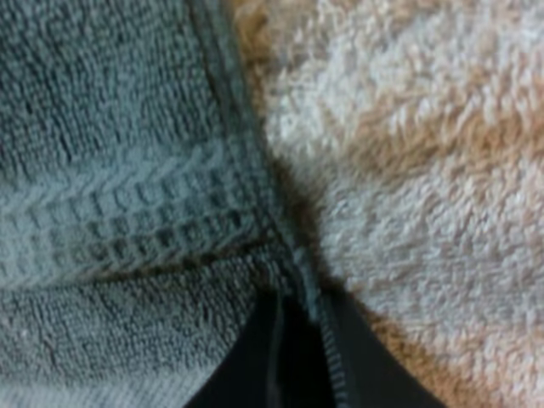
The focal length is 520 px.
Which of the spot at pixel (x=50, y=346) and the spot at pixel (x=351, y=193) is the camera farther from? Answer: the spot at pixel (x=50, y=346)
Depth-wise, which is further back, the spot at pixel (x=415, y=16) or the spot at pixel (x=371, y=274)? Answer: the spot at pixel (x=371, y=274)
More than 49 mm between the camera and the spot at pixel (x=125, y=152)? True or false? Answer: true
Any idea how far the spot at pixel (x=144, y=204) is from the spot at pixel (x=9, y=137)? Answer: approx. 34 mm
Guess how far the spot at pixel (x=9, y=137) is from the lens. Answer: approx. 119 mm
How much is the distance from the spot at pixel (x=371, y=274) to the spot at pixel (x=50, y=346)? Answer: approx. 93 mm
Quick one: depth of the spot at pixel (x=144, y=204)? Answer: approx. 119 mm
